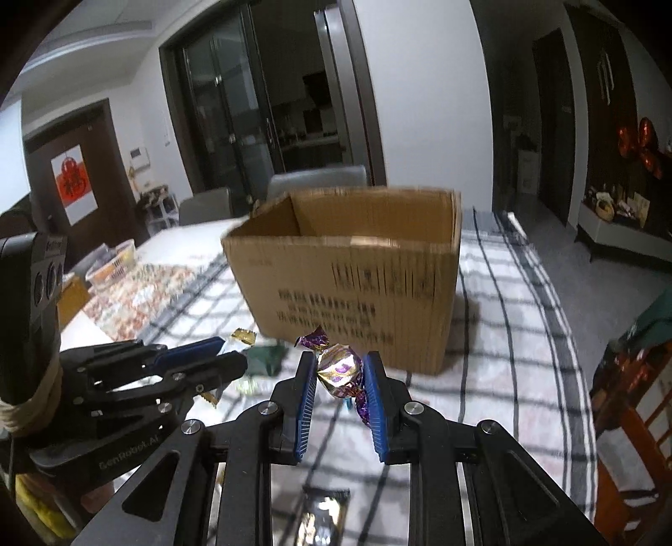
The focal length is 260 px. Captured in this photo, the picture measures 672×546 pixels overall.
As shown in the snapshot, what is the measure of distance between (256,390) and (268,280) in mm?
126

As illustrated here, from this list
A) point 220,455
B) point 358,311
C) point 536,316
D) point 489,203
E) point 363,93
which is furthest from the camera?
point 489,203

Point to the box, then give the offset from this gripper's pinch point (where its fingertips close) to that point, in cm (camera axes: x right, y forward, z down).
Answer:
[353,277], offset (0.9, 7.7, -4.6)

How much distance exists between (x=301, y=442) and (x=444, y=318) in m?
0.158

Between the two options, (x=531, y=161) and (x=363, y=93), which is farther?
(x=531, y=161)

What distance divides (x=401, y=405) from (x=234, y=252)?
228mm

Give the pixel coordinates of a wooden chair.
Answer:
[623,441]

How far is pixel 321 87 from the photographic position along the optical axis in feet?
9.149

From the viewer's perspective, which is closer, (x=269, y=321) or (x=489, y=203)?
(x=269, y=321)

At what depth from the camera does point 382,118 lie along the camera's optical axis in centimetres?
111.4

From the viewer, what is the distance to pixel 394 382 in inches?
3.75

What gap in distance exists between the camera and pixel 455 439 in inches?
2.58

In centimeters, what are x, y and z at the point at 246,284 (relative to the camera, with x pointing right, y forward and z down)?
(-10.4, 27.7, -0.6)

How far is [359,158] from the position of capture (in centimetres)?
145.2

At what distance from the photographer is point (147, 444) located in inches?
2.70

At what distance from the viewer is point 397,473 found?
0.584ft

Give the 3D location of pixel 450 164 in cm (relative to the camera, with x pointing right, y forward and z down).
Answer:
(57.3, 115.0, -65.0)

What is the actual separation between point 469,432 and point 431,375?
197 mm

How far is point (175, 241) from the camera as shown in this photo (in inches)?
33.15
